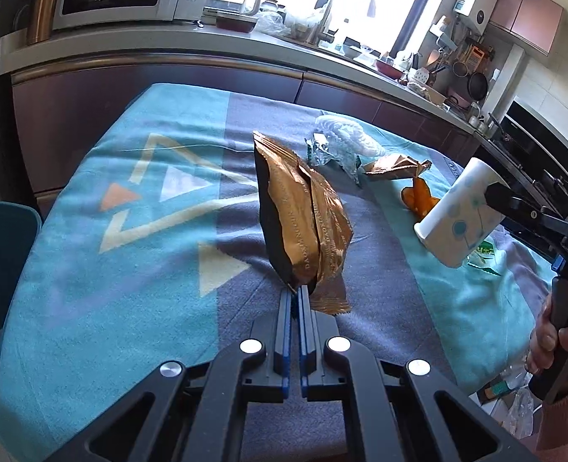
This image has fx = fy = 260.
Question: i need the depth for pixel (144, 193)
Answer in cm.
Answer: approximately 17.3 centimeters

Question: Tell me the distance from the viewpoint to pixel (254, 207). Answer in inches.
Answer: approximately 7.8 inches

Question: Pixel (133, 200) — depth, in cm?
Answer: approximately 16.5 centimeters

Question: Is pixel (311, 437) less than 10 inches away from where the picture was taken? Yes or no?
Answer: yes

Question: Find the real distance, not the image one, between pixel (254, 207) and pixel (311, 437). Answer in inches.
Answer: approximately 6.4 inches

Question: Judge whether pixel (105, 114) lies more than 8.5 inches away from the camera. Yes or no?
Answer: yes

